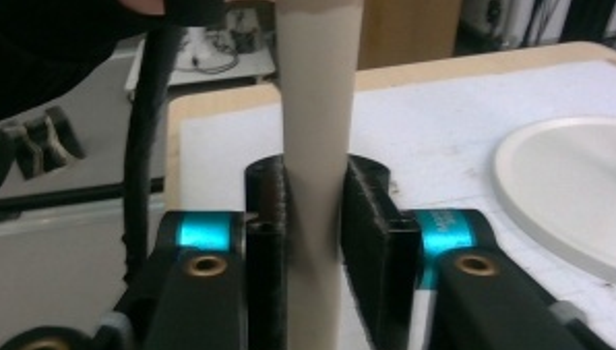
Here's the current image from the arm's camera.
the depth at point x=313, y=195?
The estimated depth of point x=313, y=195 from the camera is 103 millimeters.
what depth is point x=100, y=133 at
The distance between the lens and point x=100, y=133 is 1823 millimeters.
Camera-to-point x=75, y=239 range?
As far as I can tell, point x=75, y=239 is 1282 millimeters from the camera.
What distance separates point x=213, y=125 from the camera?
The range from the camera to point x=213, y=125 is 473 millimeters.
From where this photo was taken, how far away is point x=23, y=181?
Point x=23, y=181 has a depth from the camera of 1541 millimeters.
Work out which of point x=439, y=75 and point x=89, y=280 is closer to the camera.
Of point x=89, y=280 and point x=439, y=75, the one nearer the lens is point x=439, y=75.
